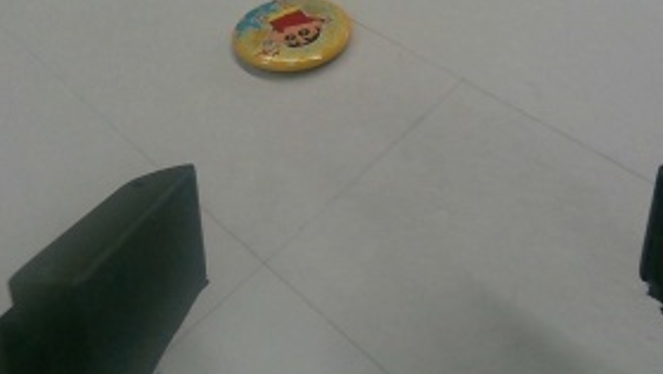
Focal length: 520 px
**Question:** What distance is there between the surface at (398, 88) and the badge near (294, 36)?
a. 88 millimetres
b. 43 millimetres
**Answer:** b

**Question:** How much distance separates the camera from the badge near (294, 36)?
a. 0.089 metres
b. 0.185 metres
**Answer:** b

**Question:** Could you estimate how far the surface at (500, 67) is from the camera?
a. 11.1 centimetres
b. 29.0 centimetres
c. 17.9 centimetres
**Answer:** c

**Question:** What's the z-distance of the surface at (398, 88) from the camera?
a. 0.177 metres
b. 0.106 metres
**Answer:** a

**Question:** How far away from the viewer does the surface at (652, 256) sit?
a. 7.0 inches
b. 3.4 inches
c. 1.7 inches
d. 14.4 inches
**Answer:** b

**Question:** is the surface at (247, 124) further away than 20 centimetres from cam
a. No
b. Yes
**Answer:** a

